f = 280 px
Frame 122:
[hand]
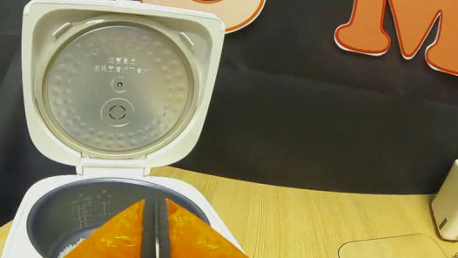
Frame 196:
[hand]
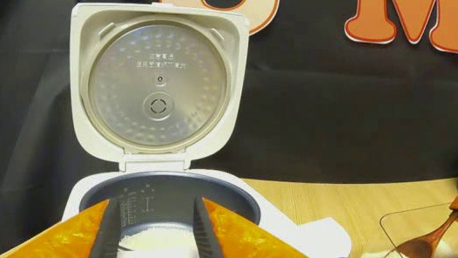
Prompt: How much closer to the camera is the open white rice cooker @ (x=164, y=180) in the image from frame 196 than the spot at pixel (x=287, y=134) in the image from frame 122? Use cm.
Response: 22.0

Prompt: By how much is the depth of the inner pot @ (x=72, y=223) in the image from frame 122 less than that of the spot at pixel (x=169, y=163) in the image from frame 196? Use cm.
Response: 8.7

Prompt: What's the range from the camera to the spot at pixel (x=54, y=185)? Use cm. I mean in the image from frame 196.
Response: 66.3

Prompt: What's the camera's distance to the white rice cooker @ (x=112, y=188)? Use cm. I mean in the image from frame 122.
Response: 37.0

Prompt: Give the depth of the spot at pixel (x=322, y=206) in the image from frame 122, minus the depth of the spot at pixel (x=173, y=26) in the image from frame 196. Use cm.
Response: 30.6

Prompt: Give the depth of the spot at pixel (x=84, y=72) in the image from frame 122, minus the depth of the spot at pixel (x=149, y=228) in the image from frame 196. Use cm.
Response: -13.4

